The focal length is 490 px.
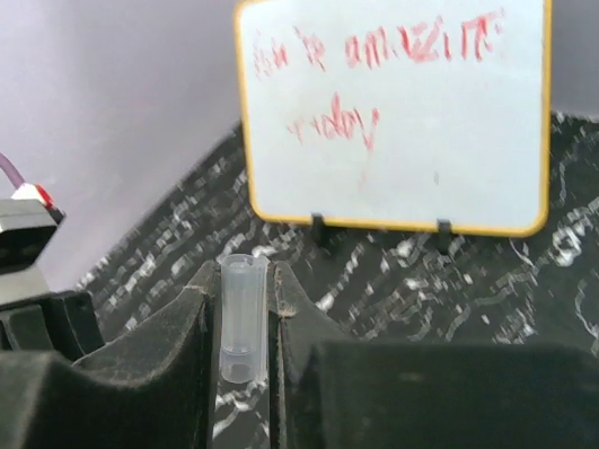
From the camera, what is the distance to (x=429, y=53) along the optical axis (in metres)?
0.49

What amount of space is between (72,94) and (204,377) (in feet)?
2.33

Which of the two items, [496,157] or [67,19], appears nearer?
[496,157]

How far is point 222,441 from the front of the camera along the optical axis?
1.623ft

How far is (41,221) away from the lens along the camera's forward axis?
265 mm

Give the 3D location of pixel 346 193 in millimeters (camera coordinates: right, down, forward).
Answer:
(54, -37, 576)

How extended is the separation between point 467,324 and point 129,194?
1.862 ft

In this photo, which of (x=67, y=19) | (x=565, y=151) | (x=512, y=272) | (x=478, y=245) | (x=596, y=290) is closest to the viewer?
(x=596, y=290)

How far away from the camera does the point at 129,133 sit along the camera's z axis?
2.520 feet

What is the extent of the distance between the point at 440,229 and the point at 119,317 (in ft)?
1.44

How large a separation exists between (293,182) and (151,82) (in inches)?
13.03

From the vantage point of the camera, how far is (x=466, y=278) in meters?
0.51

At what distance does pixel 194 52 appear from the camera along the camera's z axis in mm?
806

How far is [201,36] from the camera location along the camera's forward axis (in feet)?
2.64

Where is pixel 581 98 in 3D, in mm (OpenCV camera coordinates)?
(325, -146, 578)

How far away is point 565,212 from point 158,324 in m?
0.52

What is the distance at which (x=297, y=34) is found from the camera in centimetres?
55.9

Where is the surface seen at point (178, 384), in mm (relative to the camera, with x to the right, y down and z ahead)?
(-16, 22, 66)

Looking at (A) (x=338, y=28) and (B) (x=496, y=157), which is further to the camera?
(A) (x=338, y=28)

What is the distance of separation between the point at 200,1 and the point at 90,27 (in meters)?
0.19

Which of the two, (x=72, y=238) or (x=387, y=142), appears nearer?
(x=387, y=142)

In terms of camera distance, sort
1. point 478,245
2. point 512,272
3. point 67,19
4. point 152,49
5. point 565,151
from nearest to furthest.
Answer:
point 512,272
point 478,245
point 565,151
point 67,19
point 152,49

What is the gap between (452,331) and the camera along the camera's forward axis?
0.48 metres
